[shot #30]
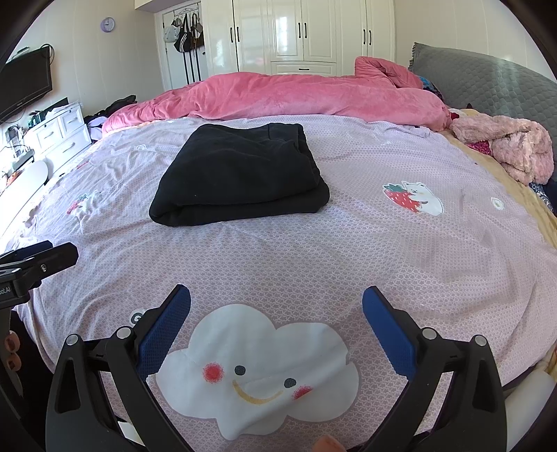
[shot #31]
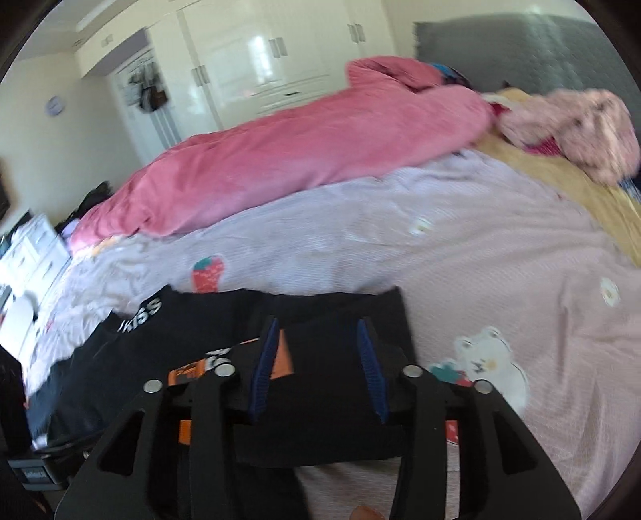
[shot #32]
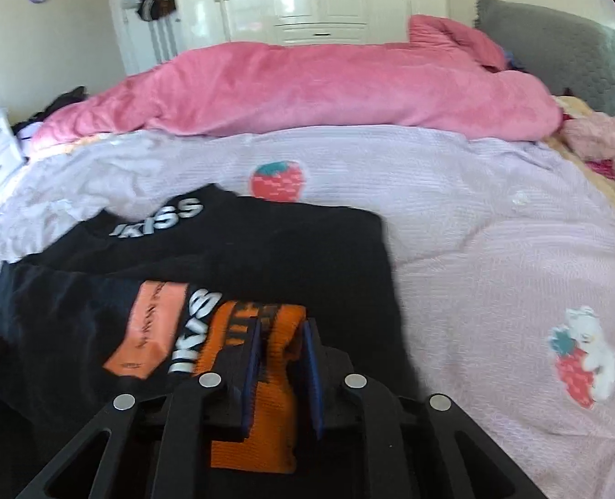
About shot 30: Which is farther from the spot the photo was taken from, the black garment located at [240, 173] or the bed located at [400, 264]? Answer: The black garment.
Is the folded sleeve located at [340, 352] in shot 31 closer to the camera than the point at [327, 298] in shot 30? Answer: No.
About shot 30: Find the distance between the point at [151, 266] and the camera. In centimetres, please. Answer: 18.6 cm.
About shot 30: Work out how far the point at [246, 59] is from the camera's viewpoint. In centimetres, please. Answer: 196.9 cm.
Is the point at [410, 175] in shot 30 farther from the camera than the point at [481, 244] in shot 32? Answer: Yes.
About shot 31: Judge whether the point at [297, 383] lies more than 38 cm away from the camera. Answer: No.
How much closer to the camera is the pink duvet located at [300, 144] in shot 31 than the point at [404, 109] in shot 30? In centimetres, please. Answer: 12.6 cm.
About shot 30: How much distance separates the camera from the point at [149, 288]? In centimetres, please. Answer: 16.6 cm.
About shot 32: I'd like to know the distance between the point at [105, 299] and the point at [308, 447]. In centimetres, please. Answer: 17.2 cm.
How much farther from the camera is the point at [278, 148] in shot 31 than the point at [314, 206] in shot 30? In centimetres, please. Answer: 12.4 cm.
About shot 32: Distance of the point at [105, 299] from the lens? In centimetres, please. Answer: 16.7 cm.
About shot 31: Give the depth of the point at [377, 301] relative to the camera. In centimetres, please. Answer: 20.3 cm.
